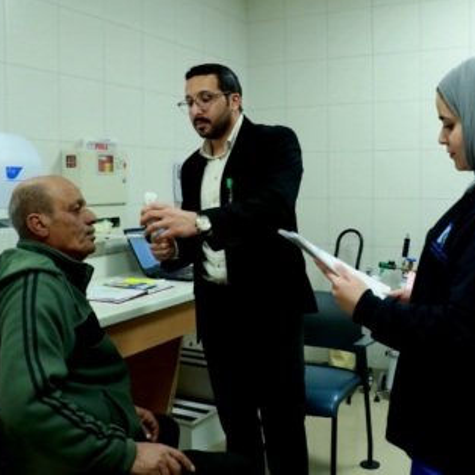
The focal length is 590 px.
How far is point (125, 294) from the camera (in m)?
2.502
